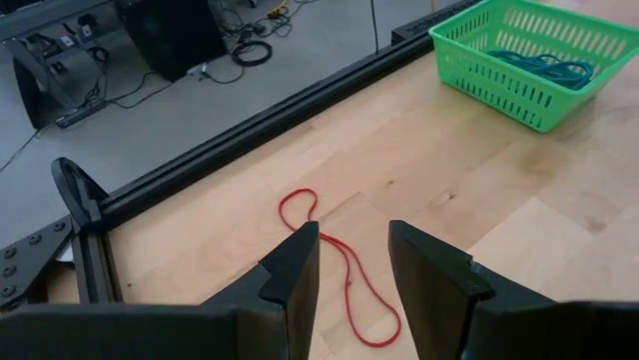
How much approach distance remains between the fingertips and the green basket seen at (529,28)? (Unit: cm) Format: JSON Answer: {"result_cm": 28.0}
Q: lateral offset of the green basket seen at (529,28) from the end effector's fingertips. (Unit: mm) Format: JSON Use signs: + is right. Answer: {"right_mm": 209}
